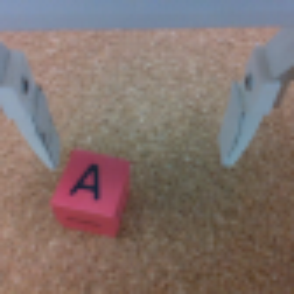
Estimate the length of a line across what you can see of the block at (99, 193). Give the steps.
Actual size ≈ 3.6 cm
Endpoints: (60, 184), (124, 200)
Size in pixels = √((124 − 60)² + (200 − 184)²) = 66 px
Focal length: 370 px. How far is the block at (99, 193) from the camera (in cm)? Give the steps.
Distance from the camera = focal length × actual size ÷ size in pixels = 370 × 3.6 ÷ 66 = 20.2 cm
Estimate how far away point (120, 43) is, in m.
0.30
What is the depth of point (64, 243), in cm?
21.5
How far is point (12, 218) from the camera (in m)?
0.22
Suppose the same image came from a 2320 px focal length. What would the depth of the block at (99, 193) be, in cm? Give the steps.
Distance from the camera = focal length × actual size ÷ size in pixels = 2320 × 3.6 ÷ 66 = 126.5 cm
